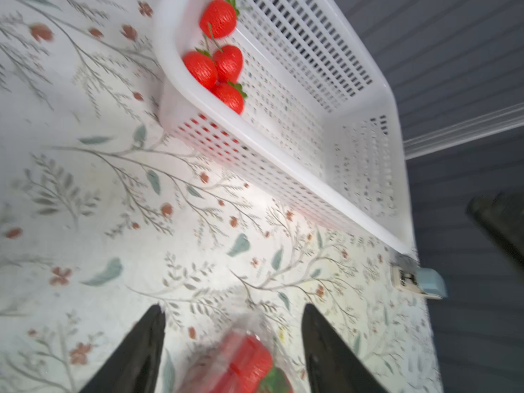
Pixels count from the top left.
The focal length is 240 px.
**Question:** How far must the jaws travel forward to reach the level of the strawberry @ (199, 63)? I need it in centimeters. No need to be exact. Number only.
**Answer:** 19

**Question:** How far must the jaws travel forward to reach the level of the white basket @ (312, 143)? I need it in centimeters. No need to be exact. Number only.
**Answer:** 31

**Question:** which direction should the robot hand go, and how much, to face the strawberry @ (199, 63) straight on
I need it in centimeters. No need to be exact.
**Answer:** left: 3, up: 8

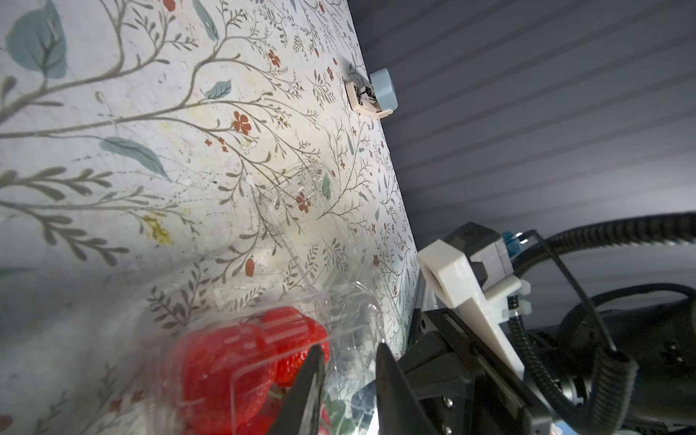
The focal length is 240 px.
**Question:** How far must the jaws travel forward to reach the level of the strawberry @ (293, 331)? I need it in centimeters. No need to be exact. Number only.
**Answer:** 3

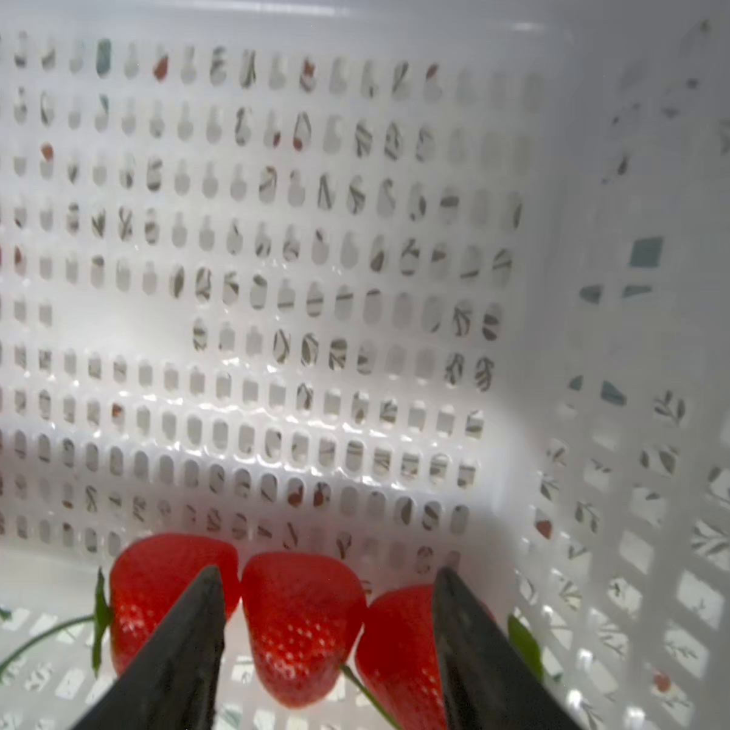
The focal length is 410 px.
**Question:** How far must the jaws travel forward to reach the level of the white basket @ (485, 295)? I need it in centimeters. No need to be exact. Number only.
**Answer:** 6

